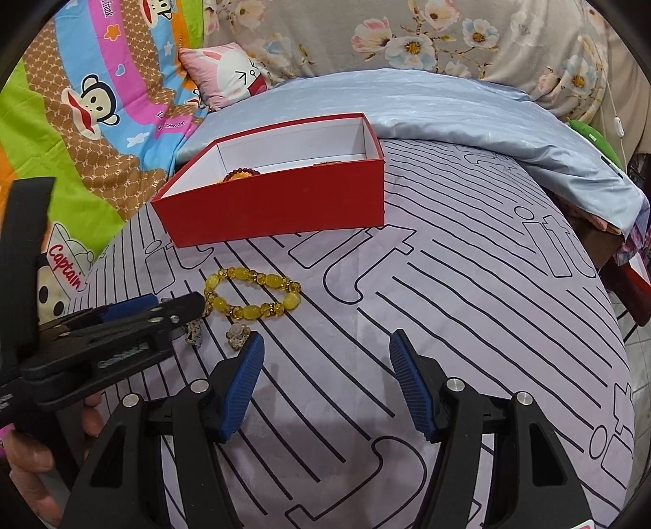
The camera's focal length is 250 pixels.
How far is pixel (357, 477) from where the picture was taken (cm)? The camera sees pixel (357, 477) at a depth of 10.0 centimetres.
How far is pixel (135, 168) from where the picture was taken (cm)? The camera sees pixel (135, 168) at a depth of 39.9 centimetres.
How far is pixel (195, 221) from where the picture was taken (cm)? The camera sees pixel (195, 221) at a depth of 22.1 centimetres.
How far is pixel (439, 97) from where the picture was taken (cm)? The camera sees pixel (439, 97) at a depth of 52.2 centimetres.
How far is pixel (172, 84) from where the picture was taken (cm)? The camera sees pixel (172, 84) at a depth of 56.2 centimetres.
How far is pixel (352, 336) from where the picture was taken (cm)? The camera sees pixel (352, 336) at a depth of 15.8 centimetres.
